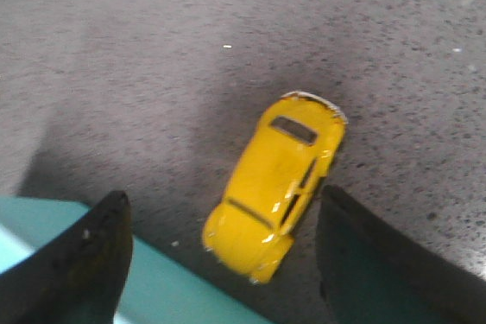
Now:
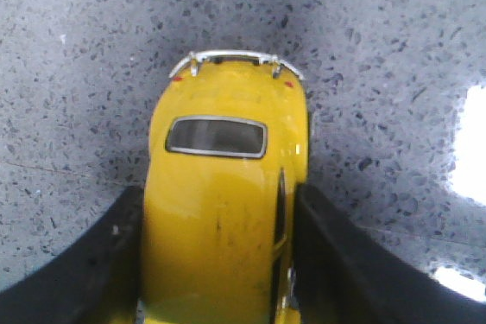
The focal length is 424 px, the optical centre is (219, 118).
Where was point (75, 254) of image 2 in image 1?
on the gripper
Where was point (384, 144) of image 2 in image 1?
[374, 156]
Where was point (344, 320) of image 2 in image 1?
on the gripper
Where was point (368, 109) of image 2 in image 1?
[370, 136]
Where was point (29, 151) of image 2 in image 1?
[179, 115]
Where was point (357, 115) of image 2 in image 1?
[364, 138]
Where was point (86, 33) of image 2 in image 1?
[231, 61]
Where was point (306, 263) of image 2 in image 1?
on the gripper
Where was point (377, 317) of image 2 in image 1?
on the gripper
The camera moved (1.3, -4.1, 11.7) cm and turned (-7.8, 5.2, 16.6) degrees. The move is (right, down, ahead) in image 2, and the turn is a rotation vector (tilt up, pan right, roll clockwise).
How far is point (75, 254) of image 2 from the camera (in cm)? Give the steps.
Same point in image 1: it moves with the camera, so can't triangulate
Estimated depth ≈ 7.8 cm
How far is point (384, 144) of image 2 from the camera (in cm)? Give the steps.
Same point in image 1: (374, 156)
Lens distortion: small
With the camera's turn undone = (374, 156) rotated by (7.8, -5.2, -16.6) degrees = (329, 59)
Parallax in y = 59 - 144 = -85 px
Pixels from centre = 59 - 118 = -59 px
Depth = (focal length * move down - pixels from centre * move ahead) / parallax = (424 * (-4.1) - (-59) * 11.7) / (-85) = (-1738.4 - (-690.3)) / (-85) = -1048.1 / (-85) = 12.3 cm
